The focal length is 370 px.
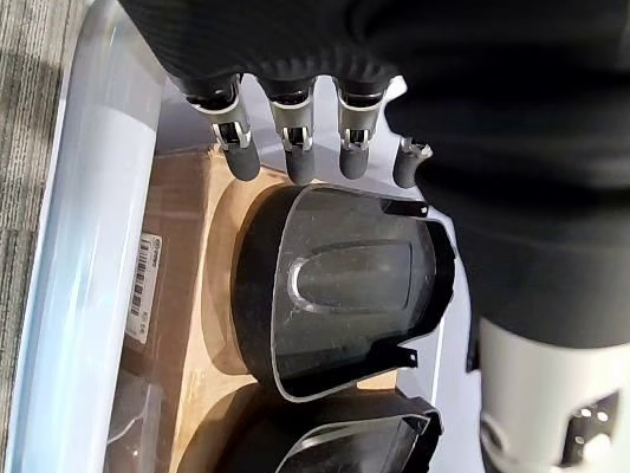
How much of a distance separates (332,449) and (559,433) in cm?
31.4

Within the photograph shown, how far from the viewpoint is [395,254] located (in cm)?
38.0

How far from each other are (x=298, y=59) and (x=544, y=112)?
0.166 feet

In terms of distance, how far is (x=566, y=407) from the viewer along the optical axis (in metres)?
0.06

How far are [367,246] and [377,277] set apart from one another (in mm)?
35

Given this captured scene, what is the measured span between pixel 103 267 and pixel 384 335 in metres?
0.29

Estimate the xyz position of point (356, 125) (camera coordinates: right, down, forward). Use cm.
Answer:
(1.7, -4.5, 15.3)

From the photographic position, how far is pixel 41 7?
532 mm

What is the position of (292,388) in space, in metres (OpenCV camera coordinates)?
(-0.015, 0.100, 0.237)

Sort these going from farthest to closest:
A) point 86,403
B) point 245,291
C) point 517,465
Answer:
point 245,291 → point 86,403 → point 517,465

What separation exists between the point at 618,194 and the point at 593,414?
0.127 ft

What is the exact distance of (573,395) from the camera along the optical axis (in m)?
0.06

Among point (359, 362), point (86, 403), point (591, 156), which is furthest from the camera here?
point (359, 362)

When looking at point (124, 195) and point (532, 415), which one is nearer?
point (532, 415)

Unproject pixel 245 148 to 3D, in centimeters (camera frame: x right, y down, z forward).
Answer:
(-2.8, -3.5, 14.9)

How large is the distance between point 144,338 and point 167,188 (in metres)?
0.10

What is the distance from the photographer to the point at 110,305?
0.13m

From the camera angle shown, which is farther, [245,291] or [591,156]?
[245,291]

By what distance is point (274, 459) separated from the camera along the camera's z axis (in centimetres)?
22.6

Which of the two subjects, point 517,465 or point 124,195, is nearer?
point 517,465

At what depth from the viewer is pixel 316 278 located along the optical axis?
0.30 m

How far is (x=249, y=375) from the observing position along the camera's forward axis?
25.5 cm

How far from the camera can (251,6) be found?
0.07m
